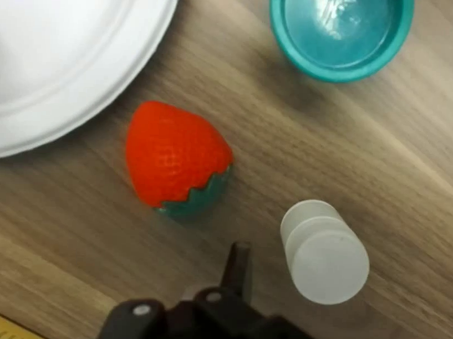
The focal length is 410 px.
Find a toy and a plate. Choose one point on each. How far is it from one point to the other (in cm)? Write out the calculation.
Toy: pixel (175, 154), depth ≈ 16.3 cm
Plate: pixel (49, 65), depth ≈ 18.5 cm
Gap across the image ≈ 7.6 cm
Depth gap = 18.5 - 16.3 = 2.2 cm
Total distance = √(gap across the image² + depth gap²) = √(7.6² + 2.2²) = 7.9 cm
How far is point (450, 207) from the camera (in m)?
0.220
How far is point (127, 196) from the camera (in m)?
0.205
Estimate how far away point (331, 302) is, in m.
0.167
